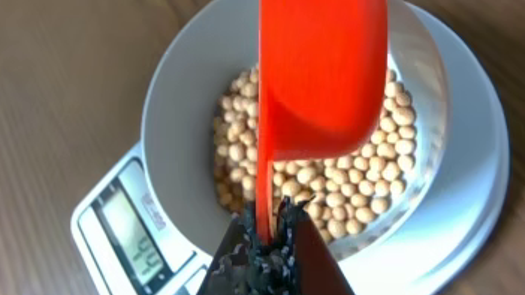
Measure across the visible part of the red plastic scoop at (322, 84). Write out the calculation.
Physical span ≈ 2.6 cm
Endpoints: (261, 83), (384, 86)
Span in the image = √((384 - 261)² + (86 - 83)²) = 123 px
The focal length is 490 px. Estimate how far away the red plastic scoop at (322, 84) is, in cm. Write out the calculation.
Distance from the camera = focal length · physical span / span in the image = 490 · 2.6 / 123 = 10.4 cm
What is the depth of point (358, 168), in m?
0.20
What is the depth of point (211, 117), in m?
0.23
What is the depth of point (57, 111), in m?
0.34
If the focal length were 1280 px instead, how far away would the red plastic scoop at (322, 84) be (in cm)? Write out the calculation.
Distance from the camera = focal length · physical span / span in the image = 1280 · 2.6 / 123 = 27.1 cm
